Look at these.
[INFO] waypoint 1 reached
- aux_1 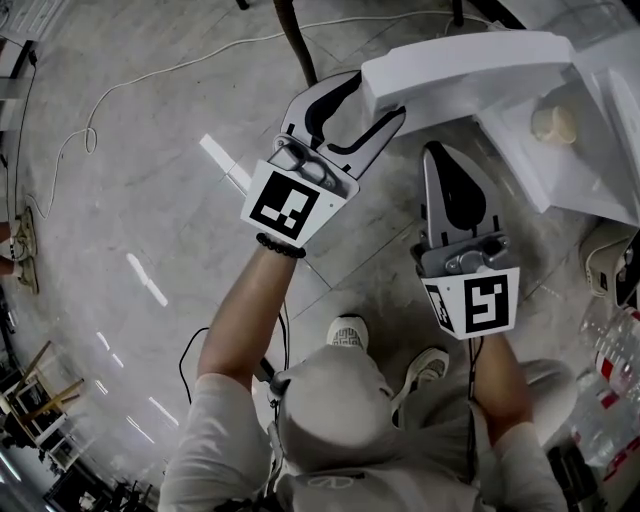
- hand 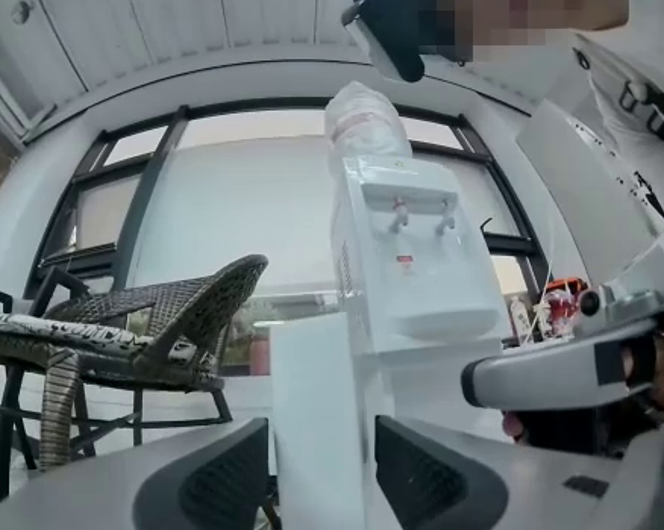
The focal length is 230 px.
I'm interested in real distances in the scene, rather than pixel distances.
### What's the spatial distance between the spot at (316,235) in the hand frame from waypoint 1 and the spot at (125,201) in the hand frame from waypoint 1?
4.6 ft

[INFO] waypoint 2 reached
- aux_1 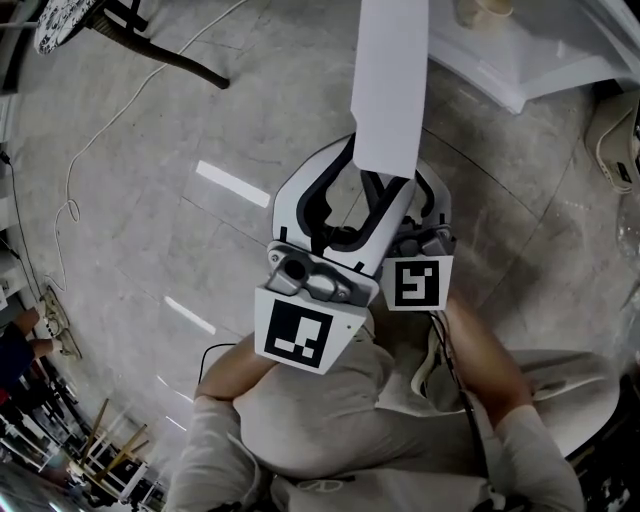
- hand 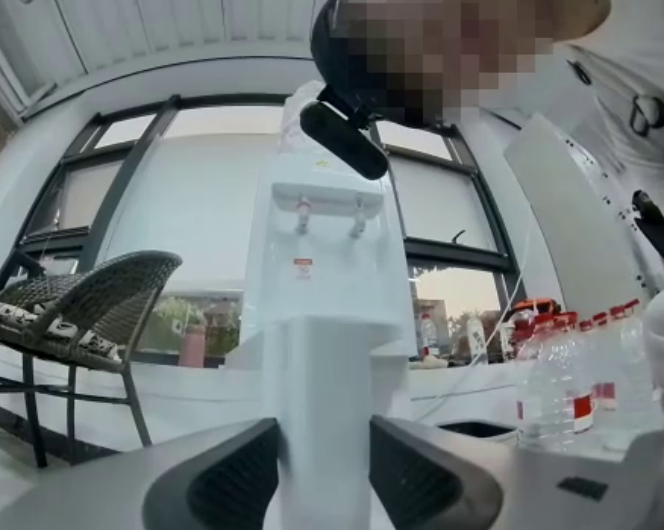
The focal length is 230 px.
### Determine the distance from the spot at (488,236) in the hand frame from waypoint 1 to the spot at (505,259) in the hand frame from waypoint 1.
0.8 ft

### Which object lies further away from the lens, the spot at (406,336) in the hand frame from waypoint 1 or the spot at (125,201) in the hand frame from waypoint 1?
the spot at (125,201) in the hand frame from waypoint 1

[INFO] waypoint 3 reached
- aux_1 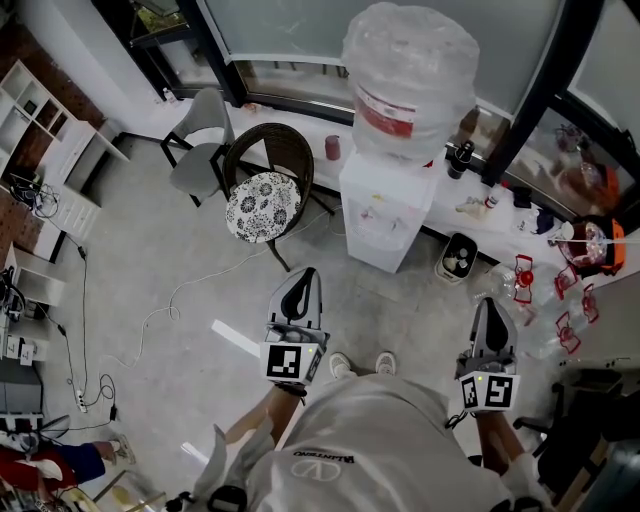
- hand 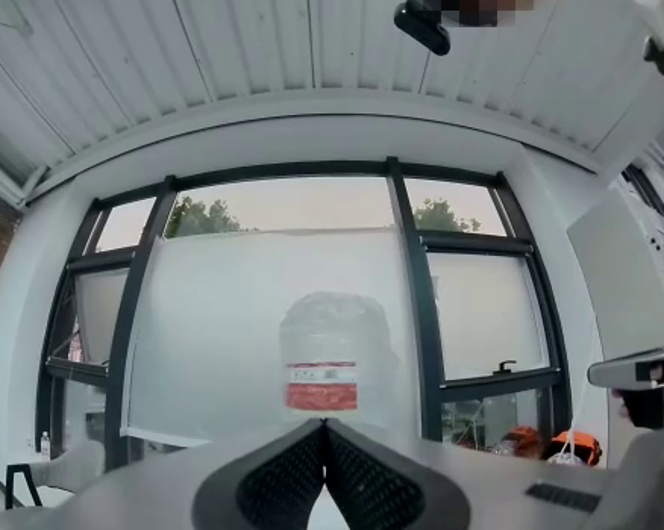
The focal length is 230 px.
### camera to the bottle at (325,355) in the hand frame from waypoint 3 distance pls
1.4 ft

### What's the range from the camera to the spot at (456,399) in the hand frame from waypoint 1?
1.1 ft

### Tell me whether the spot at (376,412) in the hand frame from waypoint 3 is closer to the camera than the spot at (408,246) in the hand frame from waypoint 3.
yes

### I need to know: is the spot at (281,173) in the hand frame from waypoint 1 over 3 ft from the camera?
yes

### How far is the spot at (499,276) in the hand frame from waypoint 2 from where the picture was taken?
4.6 ft

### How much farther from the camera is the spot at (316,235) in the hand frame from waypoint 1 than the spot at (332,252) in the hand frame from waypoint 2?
2.6 ft

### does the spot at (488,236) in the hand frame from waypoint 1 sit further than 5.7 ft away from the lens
no

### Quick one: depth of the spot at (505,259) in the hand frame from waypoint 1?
4.5 ft

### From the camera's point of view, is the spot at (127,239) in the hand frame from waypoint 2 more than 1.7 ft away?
yes

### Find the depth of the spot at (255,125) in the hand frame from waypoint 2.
5.5 ft

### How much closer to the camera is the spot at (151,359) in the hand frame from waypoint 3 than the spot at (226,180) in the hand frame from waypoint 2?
1.1 ft

